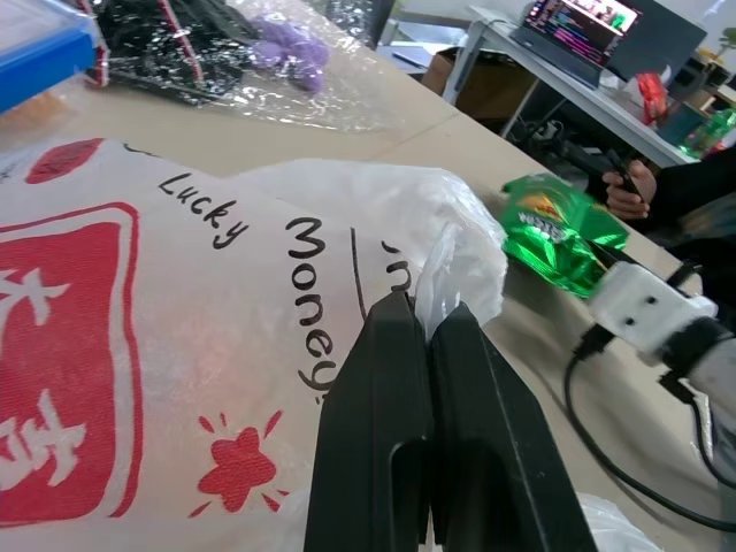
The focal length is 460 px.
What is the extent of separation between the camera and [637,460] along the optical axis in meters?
0.31

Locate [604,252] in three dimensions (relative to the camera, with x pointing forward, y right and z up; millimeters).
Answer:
(339, 178, 20)

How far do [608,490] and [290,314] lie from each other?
0.27 meters

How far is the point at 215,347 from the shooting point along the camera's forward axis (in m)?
0.12

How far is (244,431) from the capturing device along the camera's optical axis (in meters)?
0.12

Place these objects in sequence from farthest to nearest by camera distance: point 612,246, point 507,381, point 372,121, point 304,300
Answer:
point 372,121 > point 612,246 > point 304,300 > point 507,381

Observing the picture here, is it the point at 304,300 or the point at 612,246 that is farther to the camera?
the point at 612,246

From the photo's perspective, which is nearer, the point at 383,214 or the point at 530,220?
the point at 383,214

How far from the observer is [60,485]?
122 mm

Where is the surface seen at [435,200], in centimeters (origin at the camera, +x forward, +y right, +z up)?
(11.9, 1.8, 2.1)

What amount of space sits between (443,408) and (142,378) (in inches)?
3.71

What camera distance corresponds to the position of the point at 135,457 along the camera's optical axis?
0.12 meters

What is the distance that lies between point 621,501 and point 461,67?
142.1 cm

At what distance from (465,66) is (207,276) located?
1514 mm

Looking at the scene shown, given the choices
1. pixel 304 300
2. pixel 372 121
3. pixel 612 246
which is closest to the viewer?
pixel 304 300

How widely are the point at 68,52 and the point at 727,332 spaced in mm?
445

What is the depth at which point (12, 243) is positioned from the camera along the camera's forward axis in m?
0.14

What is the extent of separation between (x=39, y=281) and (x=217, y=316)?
0.06m

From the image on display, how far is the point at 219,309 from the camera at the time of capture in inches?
4.86

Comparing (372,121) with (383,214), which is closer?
(383,214)

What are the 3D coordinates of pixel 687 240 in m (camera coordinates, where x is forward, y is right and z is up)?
(0.857, 0.610, 0.073)

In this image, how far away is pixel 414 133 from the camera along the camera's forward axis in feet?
1.70

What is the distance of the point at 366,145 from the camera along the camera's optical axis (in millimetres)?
454
